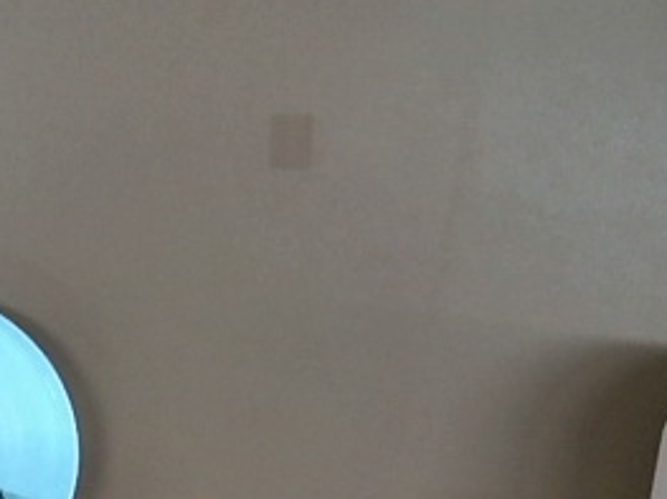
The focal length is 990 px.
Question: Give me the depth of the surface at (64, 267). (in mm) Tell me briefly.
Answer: The range from the camera to the surface at (64, 267) is 547 mm.

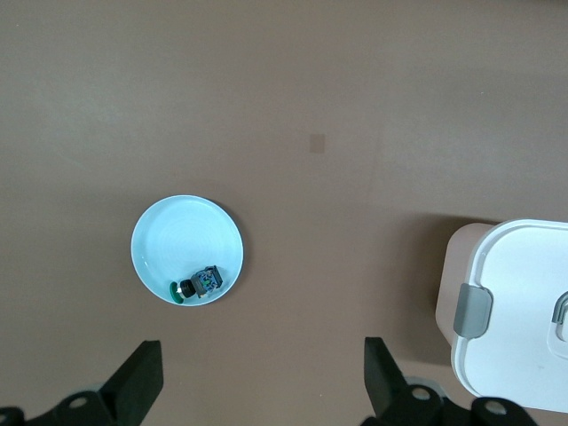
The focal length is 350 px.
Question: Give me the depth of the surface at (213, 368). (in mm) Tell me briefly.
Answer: The range from the camera to the surface at (213, 368) is 605 mm.

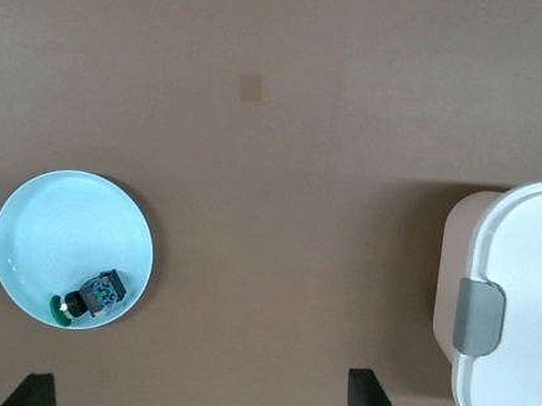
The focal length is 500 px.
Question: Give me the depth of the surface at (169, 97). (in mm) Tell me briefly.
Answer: The range from the camera to the surface at (169, 97) is 548 mm.

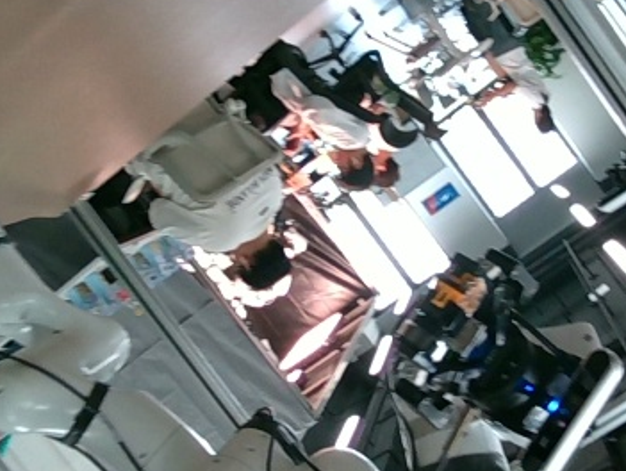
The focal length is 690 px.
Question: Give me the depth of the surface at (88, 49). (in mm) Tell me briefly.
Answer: The range from the camera to the surface at (88, 49) is 1038 mm.

